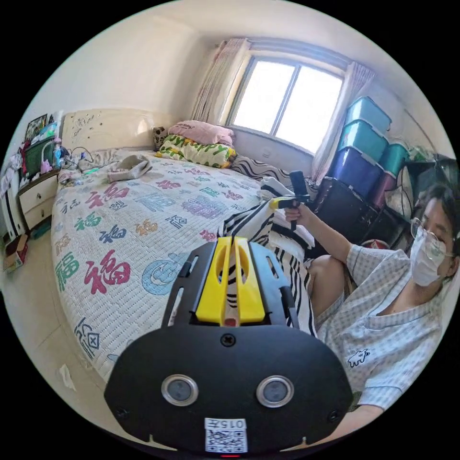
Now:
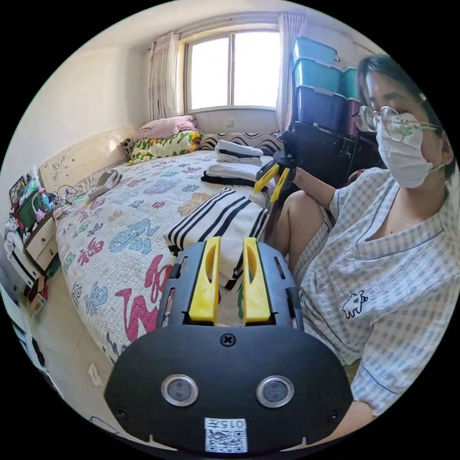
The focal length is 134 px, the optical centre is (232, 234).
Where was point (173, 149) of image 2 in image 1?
[207, 158]
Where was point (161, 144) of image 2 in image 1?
[196, 149]
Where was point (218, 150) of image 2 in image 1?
[263, 185]
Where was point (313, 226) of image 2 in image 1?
[334, 295]
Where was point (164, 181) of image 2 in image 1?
[207, 200]
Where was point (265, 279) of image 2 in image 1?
moved
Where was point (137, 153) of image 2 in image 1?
[168, 146]
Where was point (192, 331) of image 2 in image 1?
on the gripper
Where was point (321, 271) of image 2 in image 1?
[341, 336]
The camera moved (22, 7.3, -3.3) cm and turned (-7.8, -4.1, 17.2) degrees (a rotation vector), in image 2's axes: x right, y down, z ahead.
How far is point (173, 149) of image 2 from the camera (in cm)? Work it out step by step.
In image 1: (207, 158)
Lens distortion: too large to triangulate
Depth by eye ≈ 122.1 cm
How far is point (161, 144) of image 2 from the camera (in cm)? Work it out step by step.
In image 1: (196, 149)
Lens distortion: too large to triangulate
Depth by eye ≈ 122.1 cm
